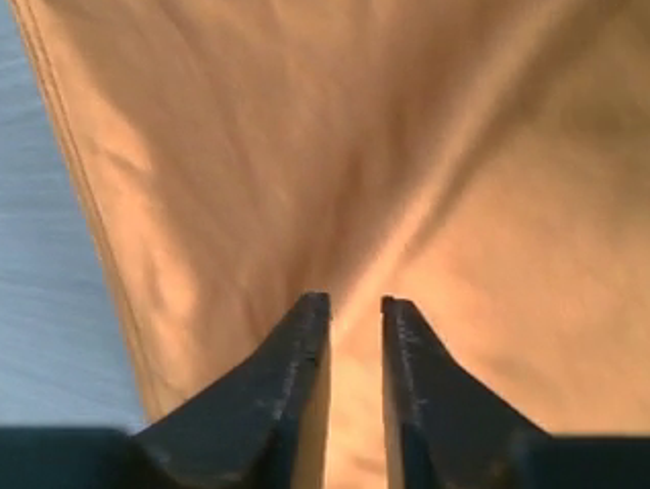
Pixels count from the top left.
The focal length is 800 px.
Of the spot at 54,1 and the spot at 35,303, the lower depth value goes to the spot at 54,1.
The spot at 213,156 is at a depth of 9.8 inches.
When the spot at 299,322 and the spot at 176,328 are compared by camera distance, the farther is the spot at 176,328.
